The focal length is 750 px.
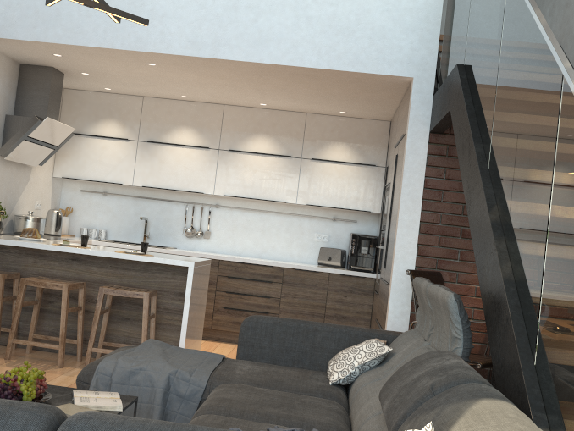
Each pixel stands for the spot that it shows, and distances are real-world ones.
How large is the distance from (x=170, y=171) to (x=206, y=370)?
4.30 metres

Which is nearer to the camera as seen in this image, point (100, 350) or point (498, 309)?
point (498, 309)

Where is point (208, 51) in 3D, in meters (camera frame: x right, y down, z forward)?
(-0.60, -1.25, 5.68)

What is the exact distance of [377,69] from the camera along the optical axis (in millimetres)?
5598

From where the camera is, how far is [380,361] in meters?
3.91

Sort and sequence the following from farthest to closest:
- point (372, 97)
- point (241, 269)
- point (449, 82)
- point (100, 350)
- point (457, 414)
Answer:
point (241, 269) → point (372, 97) → point (100, 350) → point (449, 82) → point (457, 414)

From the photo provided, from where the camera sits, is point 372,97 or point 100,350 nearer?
point 100,350

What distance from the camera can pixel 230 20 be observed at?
567 centimetres

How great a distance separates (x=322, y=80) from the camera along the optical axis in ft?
19.8

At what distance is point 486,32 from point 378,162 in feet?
12.4

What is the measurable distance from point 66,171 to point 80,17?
246cm

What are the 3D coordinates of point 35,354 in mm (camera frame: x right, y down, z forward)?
(-1936, 1066, 5750)

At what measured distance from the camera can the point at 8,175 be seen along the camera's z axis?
267 inches

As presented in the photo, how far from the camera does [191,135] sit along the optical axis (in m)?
7.77

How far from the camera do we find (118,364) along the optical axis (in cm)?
366

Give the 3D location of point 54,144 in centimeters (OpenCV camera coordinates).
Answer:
(-222, -68, 711)

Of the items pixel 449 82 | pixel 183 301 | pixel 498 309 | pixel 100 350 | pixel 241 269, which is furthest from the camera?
pixel 241 269

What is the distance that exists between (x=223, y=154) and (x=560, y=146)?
5609 mm

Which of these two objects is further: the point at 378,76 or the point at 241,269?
the point at 241,269

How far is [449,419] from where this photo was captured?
6.48ft

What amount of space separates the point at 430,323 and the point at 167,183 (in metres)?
4.60

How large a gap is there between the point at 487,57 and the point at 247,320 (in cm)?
193

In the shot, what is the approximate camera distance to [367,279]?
7.36m
